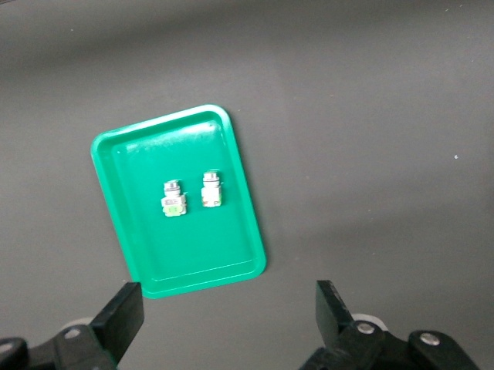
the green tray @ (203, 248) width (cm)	26.4
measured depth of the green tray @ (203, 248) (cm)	59.1
